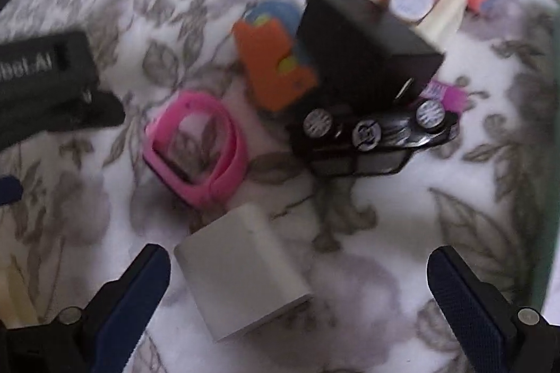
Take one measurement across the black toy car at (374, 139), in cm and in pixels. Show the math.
True size ≈ 2.4 cm
Edge pixels: (372, 114), (378, 174)
Size in pixels = √((378 − 372)² + (174 − 114)²) = 60 px
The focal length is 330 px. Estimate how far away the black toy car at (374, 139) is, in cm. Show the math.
Depth = focal length × true size ÷ size in pixels = 330 × 2.4 ÷ 60 = 13.2 cm
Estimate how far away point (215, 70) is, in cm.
18.8
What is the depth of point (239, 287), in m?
0.110
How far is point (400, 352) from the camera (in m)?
0.110
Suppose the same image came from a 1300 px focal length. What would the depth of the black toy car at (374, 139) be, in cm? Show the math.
Depth = focal length × true size ÷ size in pixels = 1300 × 2.4 ÷ 60 = 52.0 cm
